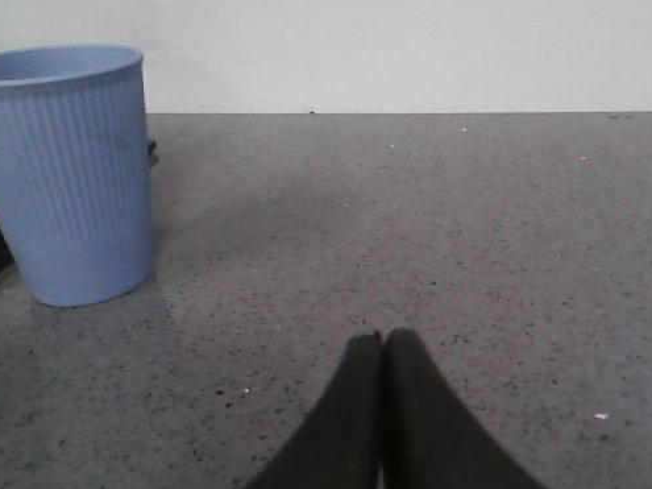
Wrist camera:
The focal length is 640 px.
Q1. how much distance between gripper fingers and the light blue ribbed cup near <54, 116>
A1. 20.0 centimetres

